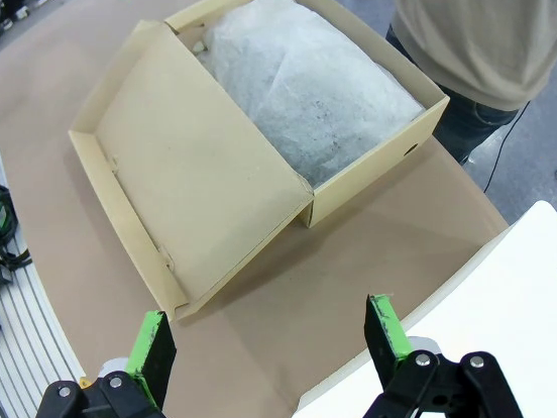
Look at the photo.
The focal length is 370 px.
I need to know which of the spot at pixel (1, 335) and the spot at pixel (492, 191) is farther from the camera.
the spot at pixel (492, 191)
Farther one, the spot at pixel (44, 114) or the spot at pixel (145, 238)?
the spot at pixel (44, 114)
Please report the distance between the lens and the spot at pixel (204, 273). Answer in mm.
432 millimetres
